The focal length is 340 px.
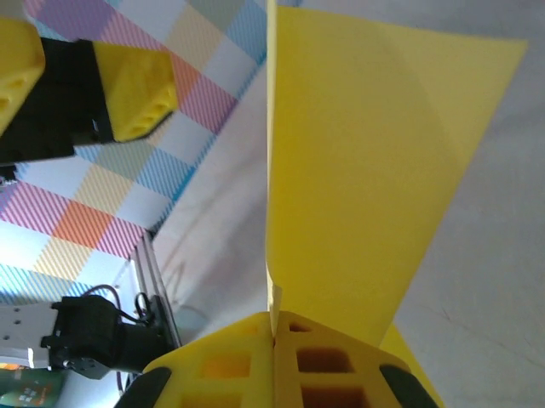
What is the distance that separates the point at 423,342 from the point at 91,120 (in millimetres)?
271

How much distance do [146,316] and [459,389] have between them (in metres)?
0.464

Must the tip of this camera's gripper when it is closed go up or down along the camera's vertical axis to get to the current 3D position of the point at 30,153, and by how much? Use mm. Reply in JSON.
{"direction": "up", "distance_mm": 63}

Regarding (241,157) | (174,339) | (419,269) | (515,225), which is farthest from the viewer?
(241,157)

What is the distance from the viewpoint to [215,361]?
2.84 inches

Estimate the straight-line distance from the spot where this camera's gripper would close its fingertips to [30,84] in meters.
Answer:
0.122

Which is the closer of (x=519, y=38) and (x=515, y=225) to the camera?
(x=515, y=225)

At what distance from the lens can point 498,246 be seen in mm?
228

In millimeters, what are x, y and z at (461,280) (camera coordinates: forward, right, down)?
(237, 137, 54)

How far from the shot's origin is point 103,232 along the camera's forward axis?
70.8cm

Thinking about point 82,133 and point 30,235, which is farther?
point 30,235

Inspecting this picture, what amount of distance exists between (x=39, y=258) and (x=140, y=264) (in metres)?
0.202

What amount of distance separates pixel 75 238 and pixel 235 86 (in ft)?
1.510

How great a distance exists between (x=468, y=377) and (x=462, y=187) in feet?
0.451

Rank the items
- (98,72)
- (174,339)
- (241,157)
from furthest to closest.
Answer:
(241,157), (174,339), (98,72)

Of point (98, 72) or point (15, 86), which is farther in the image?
point (98, 72)

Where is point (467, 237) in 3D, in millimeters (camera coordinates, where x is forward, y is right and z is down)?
(246, 147, 24)

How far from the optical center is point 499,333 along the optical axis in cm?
20.8

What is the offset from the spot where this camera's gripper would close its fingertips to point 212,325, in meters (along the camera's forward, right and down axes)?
(0.334, -0.073, 0.118)

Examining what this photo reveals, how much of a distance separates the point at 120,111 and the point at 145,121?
15 mm

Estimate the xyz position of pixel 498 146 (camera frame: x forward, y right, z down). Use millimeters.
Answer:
(255, 177, -45)

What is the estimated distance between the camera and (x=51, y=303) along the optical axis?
0.408m

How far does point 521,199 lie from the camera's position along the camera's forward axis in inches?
9.05

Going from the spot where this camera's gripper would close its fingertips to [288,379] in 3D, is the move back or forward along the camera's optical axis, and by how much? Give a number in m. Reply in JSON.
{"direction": "back", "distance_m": 0.034}

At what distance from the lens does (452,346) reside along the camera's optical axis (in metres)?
0.224

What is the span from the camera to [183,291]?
0.512 metres

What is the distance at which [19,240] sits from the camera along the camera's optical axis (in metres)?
0.637
